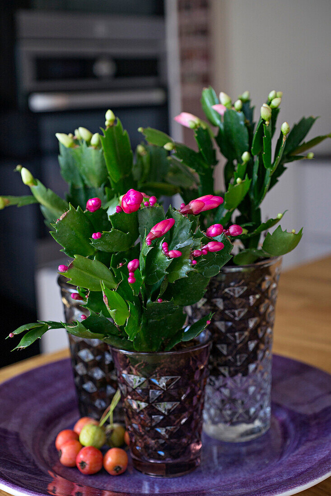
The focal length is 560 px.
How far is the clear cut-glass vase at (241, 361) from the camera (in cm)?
59.0
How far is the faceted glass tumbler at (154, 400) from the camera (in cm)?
51.7
